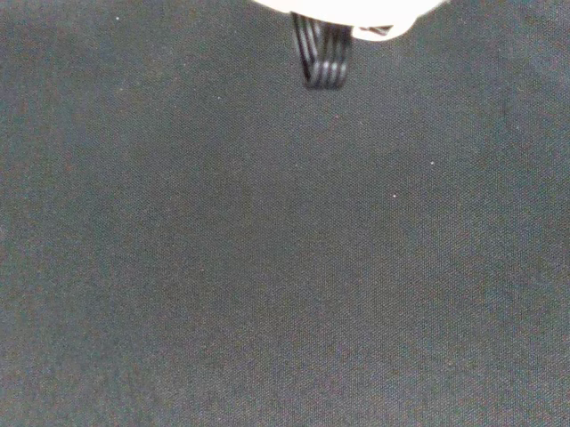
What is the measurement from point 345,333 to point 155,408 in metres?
0.078

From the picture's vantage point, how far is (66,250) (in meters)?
0.221

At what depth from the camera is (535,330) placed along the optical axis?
19.4 cm

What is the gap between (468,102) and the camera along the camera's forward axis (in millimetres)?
205

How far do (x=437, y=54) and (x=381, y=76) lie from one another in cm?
2.2

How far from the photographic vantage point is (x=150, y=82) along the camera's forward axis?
0.223 m

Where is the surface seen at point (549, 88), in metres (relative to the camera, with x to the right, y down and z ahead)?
(0.096, -0.046, 0.201)

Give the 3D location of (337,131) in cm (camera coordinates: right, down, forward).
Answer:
(1.9, -3.2, 21.1)

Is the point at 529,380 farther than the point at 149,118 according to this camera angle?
No

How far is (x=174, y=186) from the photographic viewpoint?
218 millimetres

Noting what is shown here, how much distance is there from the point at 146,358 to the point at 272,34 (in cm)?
13.7

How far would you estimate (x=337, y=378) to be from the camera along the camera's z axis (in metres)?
0.201

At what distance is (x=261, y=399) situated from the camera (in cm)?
20.4

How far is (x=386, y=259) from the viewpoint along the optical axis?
20.3 cm

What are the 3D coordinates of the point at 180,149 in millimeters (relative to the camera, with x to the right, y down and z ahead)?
(-43, -26, 219)

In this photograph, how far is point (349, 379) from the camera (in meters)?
0.201

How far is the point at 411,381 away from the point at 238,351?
65mm

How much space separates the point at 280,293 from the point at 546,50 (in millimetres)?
134

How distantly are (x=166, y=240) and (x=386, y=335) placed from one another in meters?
0.092
